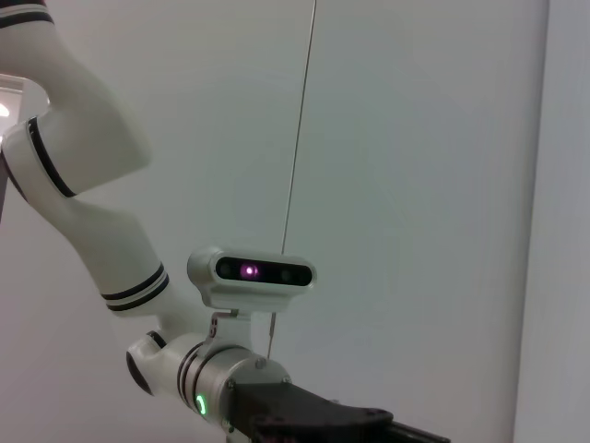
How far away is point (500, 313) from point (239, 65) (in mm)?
500

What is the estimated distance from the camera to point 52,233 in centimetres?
71.7

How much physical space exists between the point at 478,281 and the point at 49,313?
572 millimetres

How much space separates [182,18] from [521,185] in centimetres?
52.9

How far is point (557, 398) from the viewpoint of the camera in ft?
2.337

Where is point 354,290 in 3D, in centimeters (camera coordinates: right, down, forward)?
(7.3, 9.2, 76.1)

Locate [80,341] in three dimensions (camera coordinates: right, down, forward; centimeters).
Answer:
(-27.6, 14.8, 70.5)

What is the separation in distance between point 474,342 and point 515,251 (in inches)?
5.64

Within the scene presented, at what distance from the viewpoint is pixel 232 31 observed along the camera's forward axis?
0.771 meters

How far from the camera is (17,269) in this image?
709 millimetres

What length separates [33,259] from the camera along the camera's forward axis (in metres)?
0.712

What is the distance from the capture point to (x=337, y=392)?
0.742 metres

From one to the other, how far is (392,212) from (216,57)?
322mm

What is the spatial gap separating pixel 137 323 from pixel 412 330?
365mm

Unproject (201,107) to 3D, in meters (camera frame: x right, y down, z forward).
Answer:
(-0.135, -0.156, 0.755)

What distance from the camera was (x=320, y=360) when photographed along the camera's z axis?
0.744 m

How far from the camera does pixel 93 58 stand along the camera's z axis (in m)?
0.743

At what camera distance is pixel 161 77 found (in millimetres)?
752
